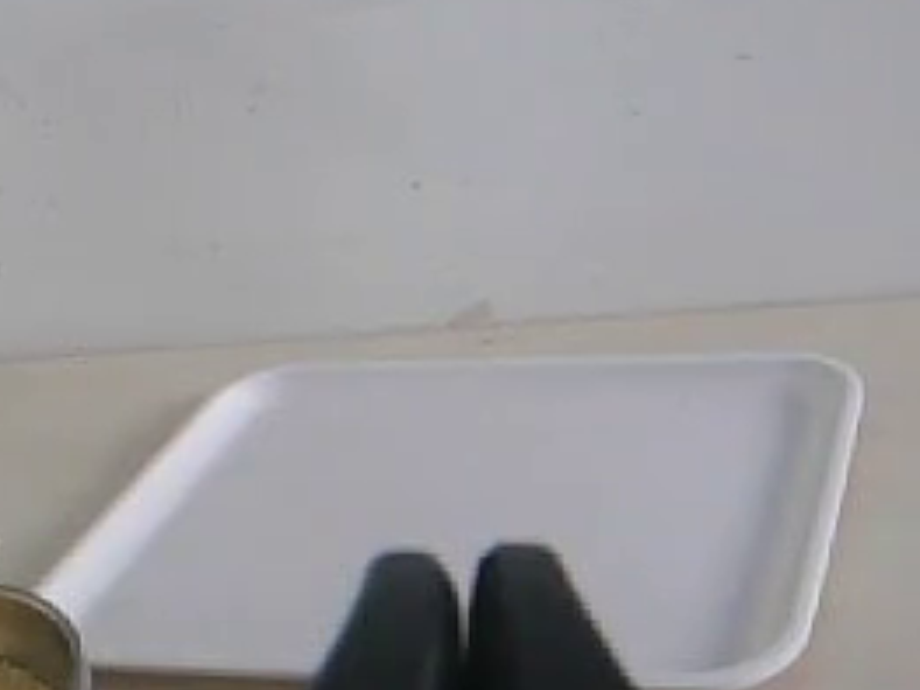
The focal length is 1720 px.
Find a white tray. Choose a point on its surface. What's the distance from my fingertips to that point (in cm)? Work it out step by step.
Where the fingertips would meet: at (464, 667), depth ~ 12.0 cm
White tray: at (676, 478), depth ~ 58.7 cm
Forward = object depth - fingertip depth = 58.7 - 12.0 = 46.7 cm
Right of the fingertips ~ 7.0 cm
Down from the fingertips ~ 6.0 cm
Distance = sqrt(forward**2 + right**2 + down**2) = sqrt(46.7**2 + 7.0**2 + 6.0**2) = 47.6 cm
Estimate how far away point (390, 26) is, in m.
0.683
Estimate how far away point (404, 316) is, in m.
0.746
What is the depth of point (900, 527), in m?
0.538
